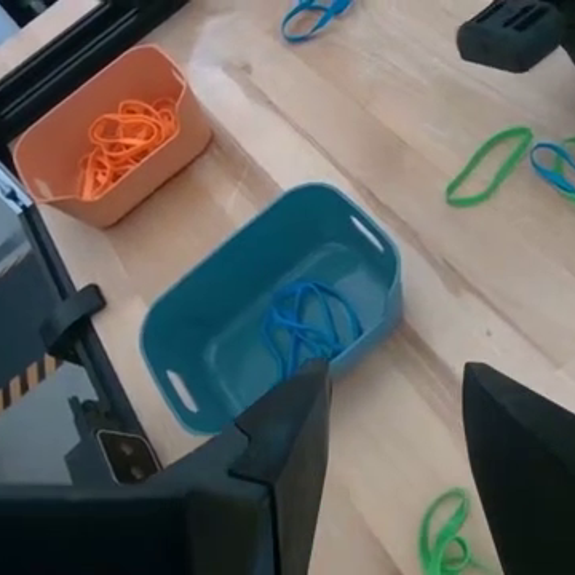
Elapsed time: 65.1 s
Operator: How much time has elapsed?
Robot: 65.1 seconds
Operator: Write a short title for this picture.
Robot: Colored bands and two bins on a wooden table.
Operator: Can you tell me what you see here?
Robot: I see a wooden surface with an orange bin holding orange bands, a teal-blue bin holding blue bands, some loose green and blue bands, and dark gripper fingers in the foreground.
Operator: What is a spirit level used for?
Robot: It is used to check whether a surface is level or upright.
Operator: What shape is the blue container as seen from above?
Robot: It is a rectangle with rounded corners.
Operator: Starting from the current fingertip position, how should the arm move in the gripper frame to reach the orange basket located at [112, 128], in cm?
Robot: The move is 22.1 centimetres left, 3.0 centimetres up and 37.9 centimetres forward.
